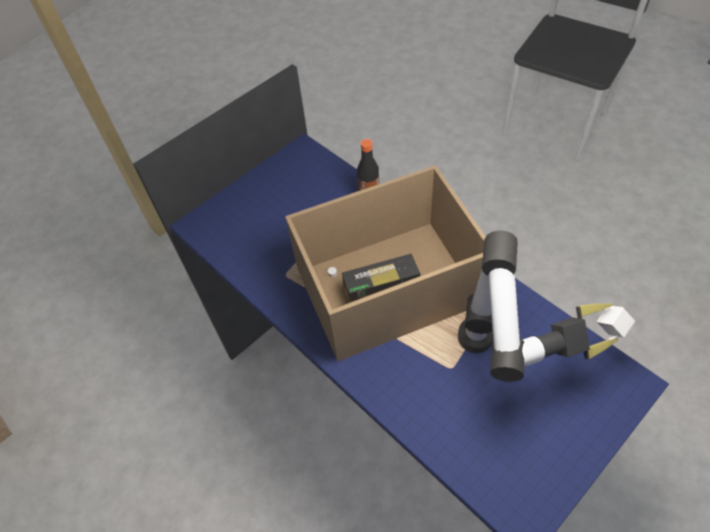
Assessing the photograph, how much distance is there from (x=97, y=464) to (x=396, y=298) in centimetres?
150.4

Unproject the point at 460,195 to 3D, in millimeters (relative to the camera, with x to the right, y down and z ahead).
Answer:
(500, -336, 2857)

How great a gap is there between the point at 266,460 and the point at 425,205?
1.154m

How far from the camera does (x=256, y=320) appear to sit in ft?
7.800

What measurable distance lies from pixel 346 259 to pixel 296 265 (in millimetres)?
135

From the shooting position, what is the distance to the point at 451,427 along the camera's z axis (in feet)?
4.400

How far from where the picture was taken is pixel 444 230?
1.588 m

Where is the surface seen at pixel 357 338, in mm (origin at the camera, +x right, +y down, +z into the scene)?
(5, 168, 1398)

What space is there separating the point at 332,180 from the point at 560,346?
869mm

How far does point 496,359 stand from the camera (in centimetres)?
117.4

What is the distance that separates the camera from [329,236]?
1547 millimetres

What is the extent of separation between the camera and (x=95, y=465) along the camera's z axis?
2199 mm

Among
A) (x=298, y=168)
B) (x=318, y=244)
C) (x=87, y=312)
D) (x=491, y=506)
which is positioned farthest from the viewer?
(x=87, y=312)

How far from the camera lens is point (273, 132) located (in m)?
1.826

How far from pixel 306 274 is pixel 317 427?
0.986 meters

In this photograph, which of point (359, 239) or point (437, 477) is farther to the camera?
point (359, 239)

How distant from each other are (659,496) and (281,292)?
1.480 meters

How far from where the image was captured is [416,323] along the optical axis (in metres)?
1.457

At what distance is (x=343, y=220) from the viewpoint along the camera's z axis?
1.520 meters

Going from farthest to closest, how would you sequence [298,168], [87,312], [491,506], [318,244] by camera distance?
[87,312] → [298,168] → [318,244] → [491,506]

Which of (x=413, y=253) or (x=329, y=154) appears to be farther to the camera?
(x=329, y=154)

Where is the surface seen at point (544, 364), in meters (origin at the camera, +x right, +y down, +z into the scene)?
(0.447, 0.233, 1.416)
